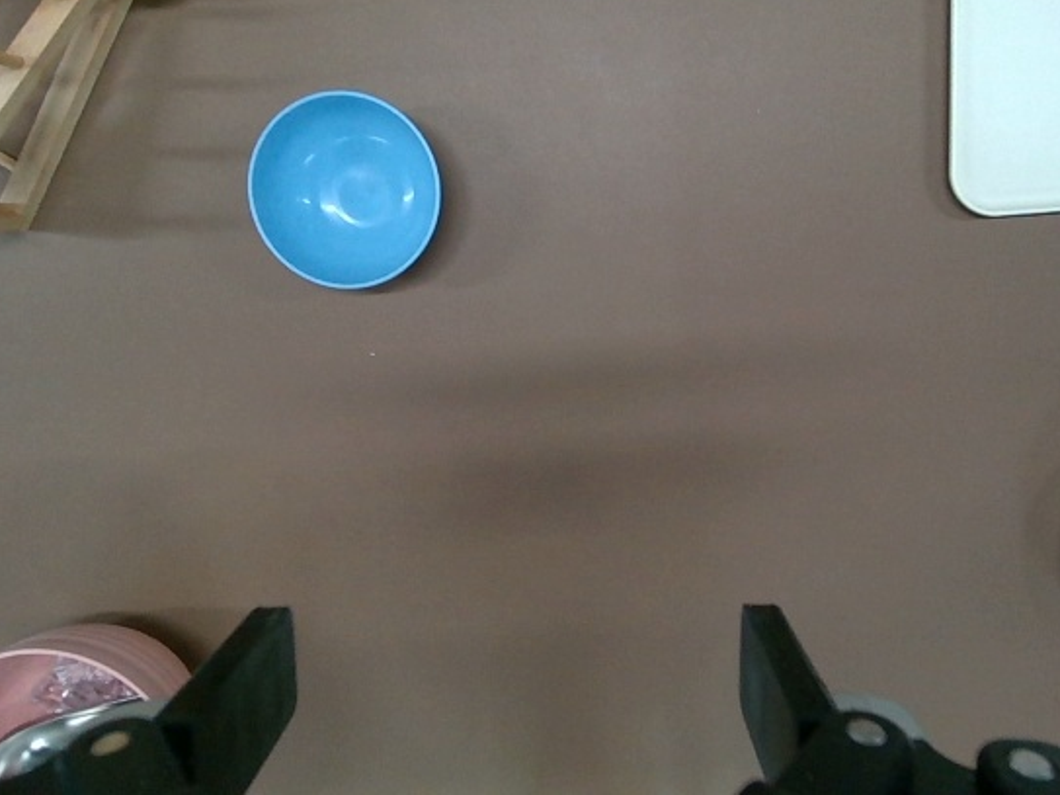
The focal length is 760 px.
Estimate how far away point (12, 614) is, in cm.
64.2
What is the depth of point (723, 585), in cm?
61.5
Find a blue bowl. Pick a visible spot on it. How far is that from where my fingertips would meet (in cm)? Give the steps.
Where the fingertips would meet: pixel (521, 621), depth ~ 16.4 cm
Blue bowl: pixel (342, 168), depth ~ 55.4 cm
Ahead = object depth - fingertip depth = 55.4 - 16.4 = 39.0 cm
Right of the fingertips ~ -15.6 cm
Down from the fingertips ~ -18.4 cm
Total distance = sqrt(ahead**2 + right**2 + down**2) = sqrt(39.0**2 + (-15.6)**2 + (-18.4)**2) = 45.9 cm
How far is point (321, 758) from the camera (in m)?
0.657
